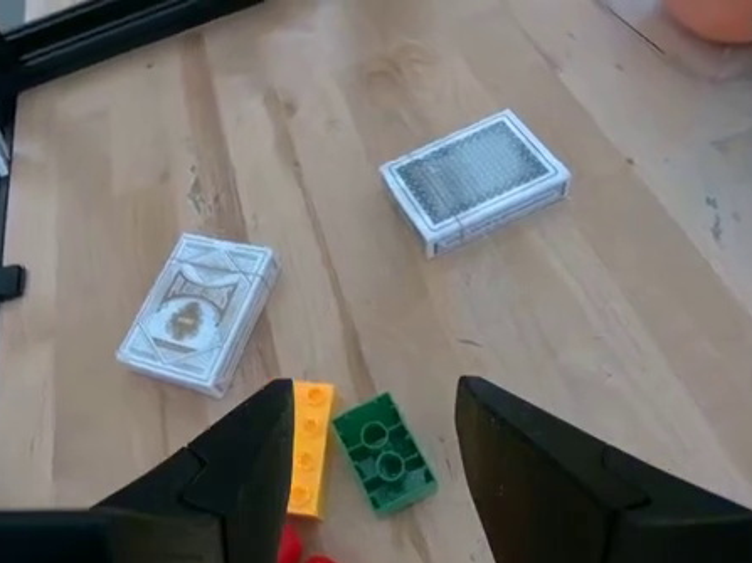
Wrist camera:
The span of the green brick seen at <382, 451> from edge to edge is 0.031 metres.
Along its longest axis, the green brick seen at <382, 451> measures 0.049 metres.
The straight-line distance between the yellow brick seen at <312, 444> and the green brick seen at <382, 451> is 0.034 metres.
